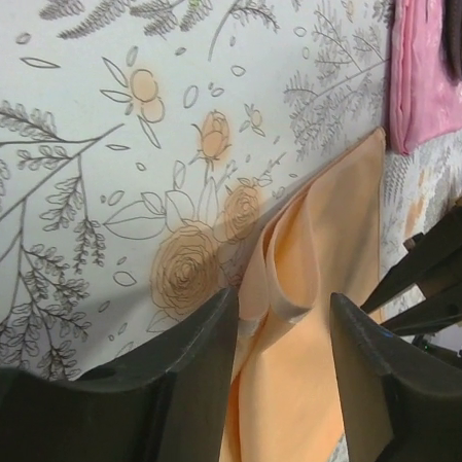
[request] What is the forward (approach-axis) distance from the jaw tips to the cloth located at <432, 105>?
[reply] Still 302 mm.
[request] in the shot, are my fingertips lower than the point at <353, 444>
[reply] No.
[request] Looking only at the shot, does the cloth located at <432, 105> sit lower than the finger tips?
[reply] No.
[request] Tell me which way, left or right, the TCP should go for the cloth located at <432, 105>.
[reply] Right, no doubt.
